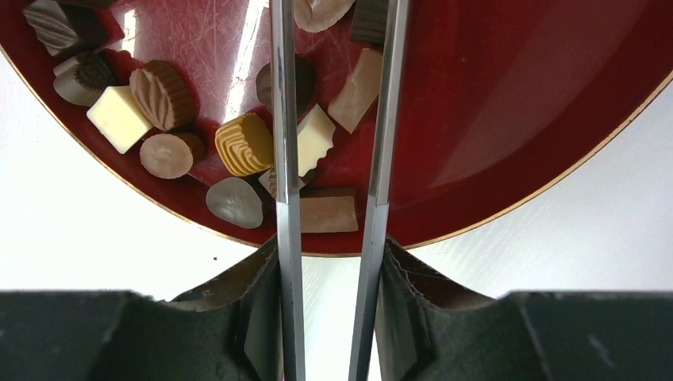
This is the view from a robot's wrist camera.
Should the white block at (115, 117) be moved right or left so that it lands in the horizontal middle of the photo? right
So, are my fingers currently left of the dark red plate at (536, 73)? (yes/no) yes
